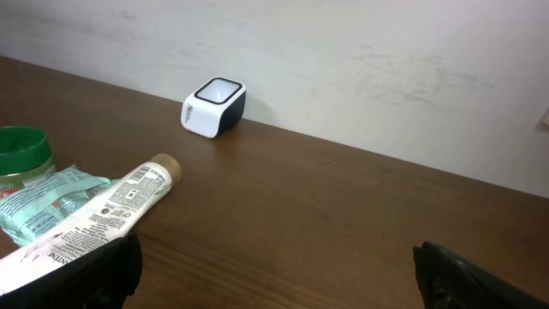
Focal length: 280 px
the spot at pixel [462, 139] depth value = 0.559 metres.
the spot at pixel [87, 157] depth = 0.427 metres.
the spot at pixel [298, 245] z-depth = 0.342 metres.
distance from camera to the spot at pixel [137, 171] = 0.340 metres.
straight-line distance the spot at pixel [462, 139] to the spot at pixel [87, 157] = 0.685 metres.
